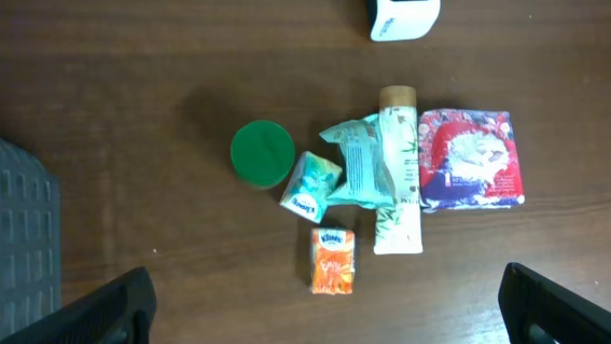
**Is the green screw lid narrower than a width of 2.8 centimeters? True or false?**
false

**To bring the teal packet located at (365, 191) to the green screw lid, should the robot move it toward the left or the right side of the image?**
left

